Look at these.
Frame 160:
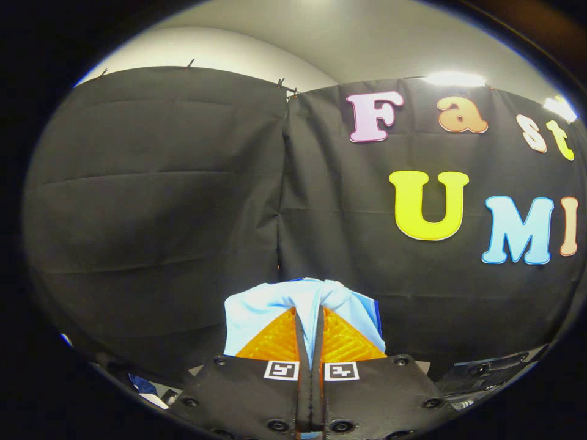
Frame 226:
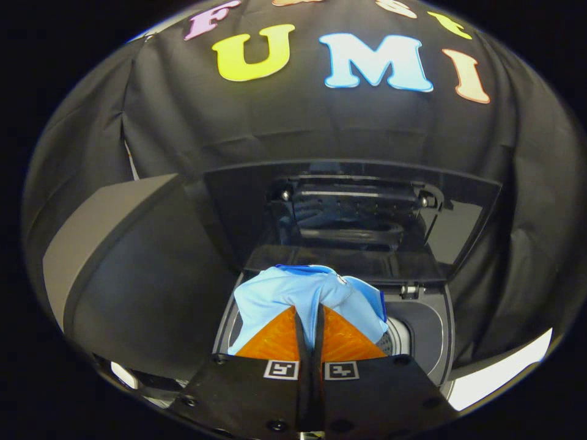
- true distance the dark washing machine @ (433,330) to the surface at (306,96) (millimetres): 777
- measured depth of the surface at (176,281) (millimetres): 248
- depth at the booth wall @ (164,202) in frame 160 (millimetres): 619
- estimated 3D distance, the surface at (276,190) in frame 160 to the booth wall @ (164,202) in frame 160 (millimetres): 497
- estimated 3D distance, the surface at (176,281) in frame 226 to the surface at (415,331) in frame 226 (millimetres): 397
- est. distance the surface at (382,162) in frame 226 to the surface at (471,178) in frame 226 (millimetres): 119
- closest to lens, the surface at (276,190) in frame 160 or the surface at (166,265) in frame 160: surface at (166,265) in frame 160
